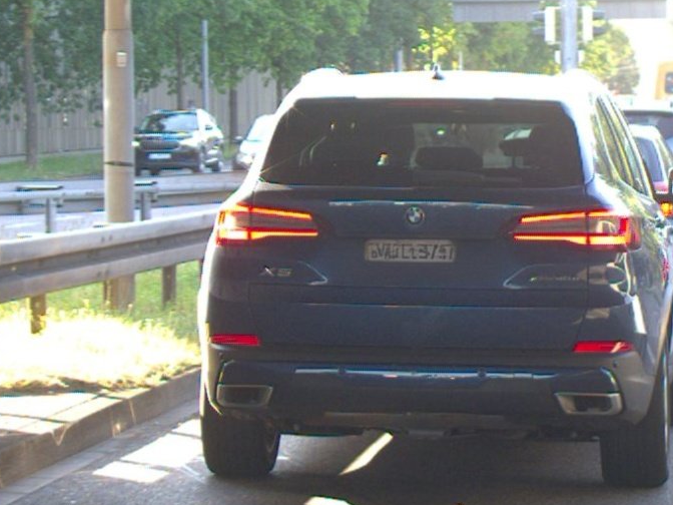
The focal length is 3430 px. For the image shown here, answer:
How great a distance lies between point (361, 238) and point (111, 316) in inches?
340

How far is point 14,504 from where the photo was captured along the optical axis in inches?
541

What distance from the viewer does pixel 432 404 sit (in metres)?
13.4

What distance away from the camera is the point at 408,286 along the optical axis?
531 inches

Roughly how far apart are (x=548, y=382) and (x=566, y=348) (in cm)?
15

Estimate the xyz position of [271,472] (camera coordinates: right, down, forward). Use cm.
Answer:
(-27, 91, 1429)

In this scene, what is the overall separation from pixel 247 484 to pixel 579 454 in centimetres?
136

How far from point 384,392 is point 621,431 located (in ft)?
3.24

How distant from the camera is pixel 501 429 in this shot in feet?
44.2

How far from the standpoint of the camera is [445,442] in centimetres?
1397

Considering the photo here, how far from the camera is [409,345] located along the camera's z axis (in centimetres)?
1349

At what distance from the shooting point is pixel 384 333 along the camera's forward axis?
1350 centimetres

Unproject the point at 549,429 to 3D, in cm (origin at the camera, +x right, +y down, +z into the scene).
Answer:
(83, 69, 1345)

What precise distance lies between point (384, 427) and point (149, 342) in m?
5.86

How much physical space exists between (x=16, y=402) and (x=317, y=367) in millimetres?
3736

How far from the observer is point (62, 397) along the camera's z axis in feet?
56.1

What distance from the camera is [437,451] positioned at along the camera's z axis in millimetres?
13910

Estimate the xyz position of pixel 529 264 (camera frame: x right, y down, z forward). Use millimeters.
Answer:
(750, 46, 13427)
